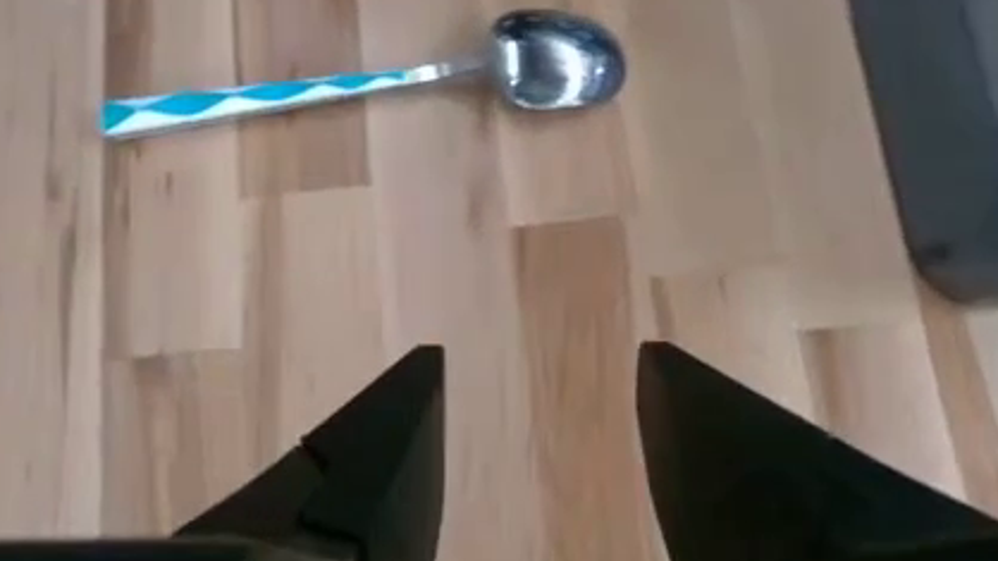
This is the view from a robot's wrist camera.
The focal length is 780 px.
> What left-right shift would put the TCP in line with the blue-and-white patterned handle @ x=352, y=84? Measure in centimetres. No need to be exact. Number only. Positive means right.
-5
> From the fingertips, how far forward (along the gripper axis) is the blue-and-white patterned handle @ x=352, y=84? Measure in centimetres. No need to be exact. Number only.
17
